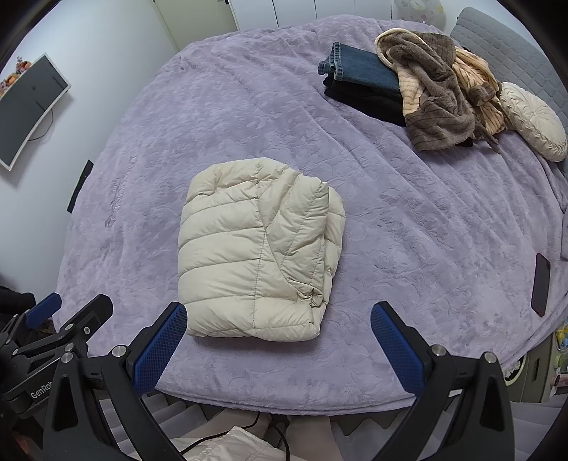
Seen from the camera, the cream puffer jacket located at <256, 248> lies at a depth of 30.7 centimeters.
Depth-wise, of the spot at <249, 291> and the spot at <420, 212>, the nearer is the spot at <249, 291>.
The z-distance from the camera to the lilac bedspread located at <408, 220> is 33.5 centimeters.
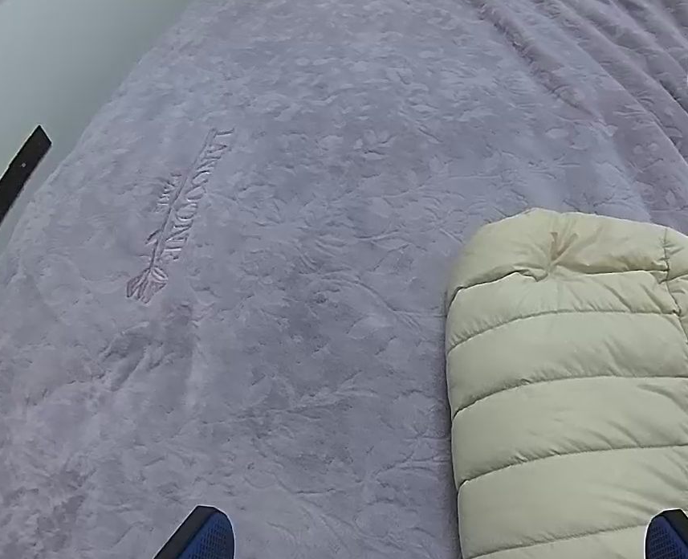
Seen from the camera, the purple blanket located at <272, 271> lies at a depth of 46.1 centimeters.
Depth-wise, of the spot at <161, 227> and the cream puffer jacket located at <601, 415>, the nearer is the cream puffer jacket located at <601, 415>.
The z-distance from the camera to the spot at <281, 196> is 51.8 centimeters.
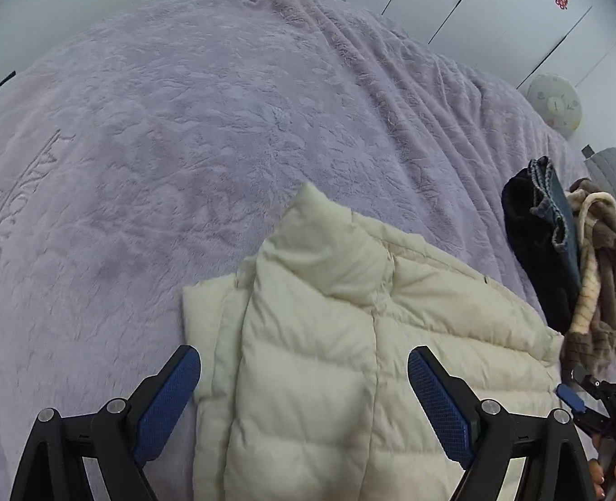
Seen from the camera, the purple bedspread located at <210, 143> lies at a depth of 23.7 centimeters.
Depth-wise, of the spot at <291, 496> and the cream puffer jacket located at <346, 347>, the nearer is the spot at <291, 496>.
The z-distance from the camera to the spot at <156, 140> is 21.6 centimeters.
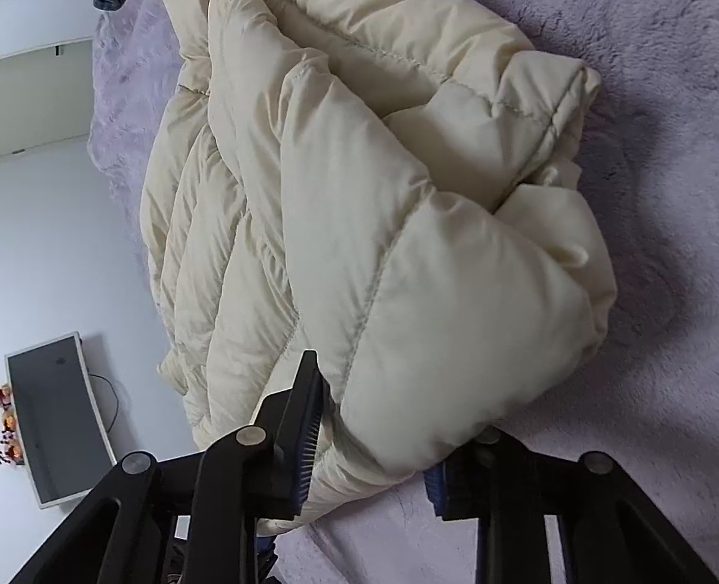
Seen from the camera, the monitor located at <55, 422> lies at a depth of 120.1 centimeters.
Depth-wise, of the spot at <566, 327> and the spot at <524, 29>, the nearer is the spot at <566, 327>.
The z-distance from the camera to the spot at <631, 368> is 9.4 centimeters.
